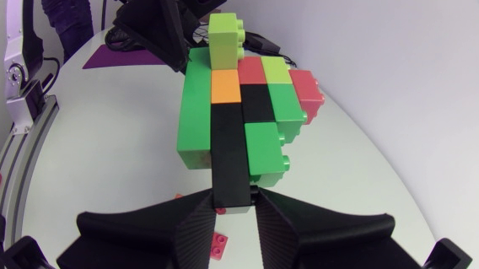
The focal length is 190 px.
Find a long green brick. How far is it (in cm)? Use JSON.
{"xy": [194, 117], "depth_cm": 12.4}
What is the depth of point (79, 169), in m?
0.215
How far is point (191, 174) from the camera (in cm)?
27.7
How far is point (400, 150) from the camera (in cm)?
44.6
